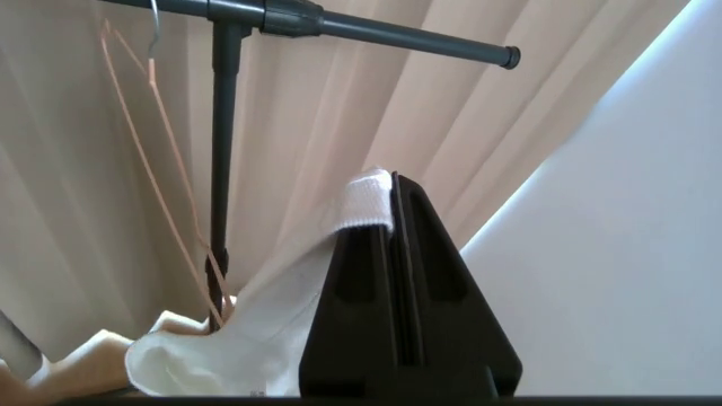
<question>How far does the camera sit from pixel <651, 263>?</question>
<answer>98.6 cm</answer>
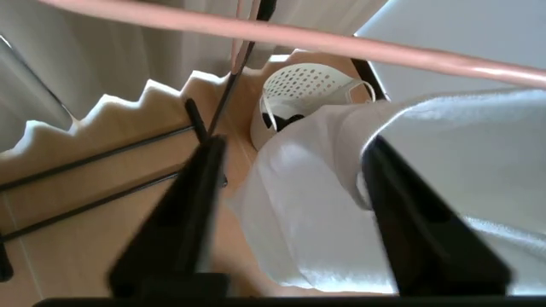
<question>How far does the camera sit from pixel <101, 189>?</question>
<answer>103.0 cm</answer>
